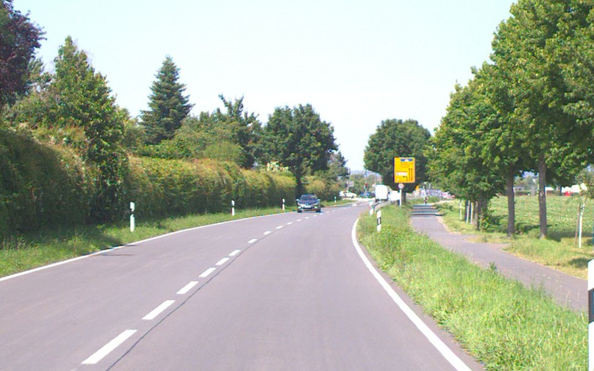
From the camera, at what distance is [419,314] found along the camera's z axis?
2493 cm

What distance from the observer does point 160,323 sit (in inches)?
872

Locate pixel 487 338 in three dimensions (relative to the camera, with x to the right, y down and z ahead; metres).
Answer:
(1.90, 1.52, 18.99)

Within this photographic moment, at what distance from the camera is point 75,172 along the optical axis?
5530 cm

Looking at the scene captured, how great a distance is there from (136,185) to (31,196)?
24.8 metres

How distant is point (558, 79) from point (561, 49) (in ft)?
2.81

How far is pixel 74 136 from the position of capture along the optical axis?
64.0 meters

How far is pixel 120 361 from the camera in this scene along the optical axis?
17.3 metres

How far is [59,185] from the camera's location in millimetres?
53055

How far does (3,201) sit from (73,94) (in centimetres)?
2551

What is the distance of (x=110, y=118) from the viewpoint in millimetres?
68254

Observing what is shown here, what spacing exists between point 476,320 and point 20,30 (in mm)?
28539

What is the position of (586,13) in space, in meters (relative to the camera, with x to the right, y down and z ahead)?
(8.30, -4.91, 54.78)

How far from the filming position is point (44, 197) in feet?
165

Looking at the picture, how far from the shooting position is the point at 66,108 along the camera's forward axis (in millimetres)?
68326

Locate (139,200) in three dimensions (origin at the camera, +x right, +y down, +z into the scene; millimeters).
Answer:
(-6213, 578, 75294)
